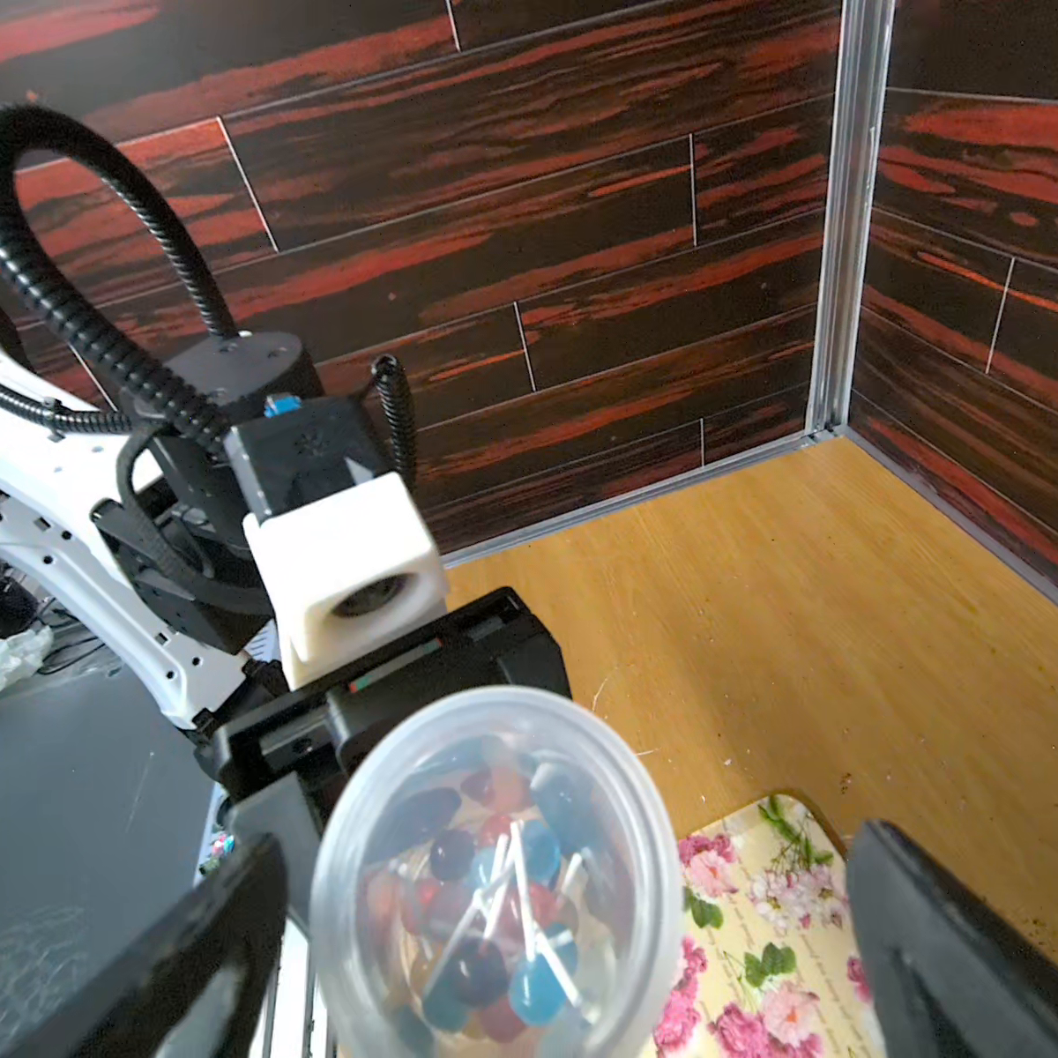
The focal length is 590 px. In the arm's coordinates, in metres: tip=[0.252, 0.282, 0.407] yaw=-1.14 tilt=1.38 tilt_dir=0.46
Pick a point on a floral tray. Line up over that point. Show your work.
Floral tray: at (771, 994)
Spot straight below the gripper: below the image
Error right in the image ≈ 0.080 m
Error up in the image ≈ 0.090 m
Image right, in the arm's axes = (cos(yaw), sin(yaw)) = (cos(-1.14), sin(-1.14)) = (0.418, -0.909)
Image up, in the arm's axes = (-sin(yaw), cos(yaw)) = (0.909, 0.418)
Move = error right × image right + error up × image up = 0.080 × (0.418, -0.909) + 0.090 × (0.909, 0.418) = (0.115, -0.035) m
New position = tip + move = (0.252, 0.282) + (0.115, -0.035) = (0.367, 0.247) m
Distance to move = √(0.115² + (-0.035)²) = 0.120 m
Lined up before moving (within 0.02 m)? 0.120 ≥ 0.02, so no
